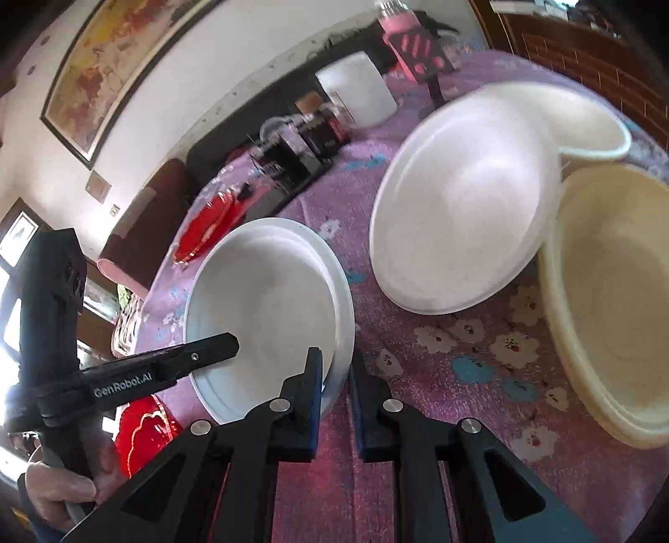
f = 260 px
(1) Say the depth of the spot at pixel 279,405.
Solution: 78mm
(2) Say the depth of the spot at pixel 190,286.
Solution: 349mm
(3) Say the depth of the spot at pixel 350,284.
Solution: 191mm
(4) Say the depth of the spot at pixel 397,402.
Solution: 79mm
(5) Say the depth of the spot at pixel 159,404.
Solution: 177mm
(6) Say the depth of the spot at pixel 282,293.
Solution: 183mm
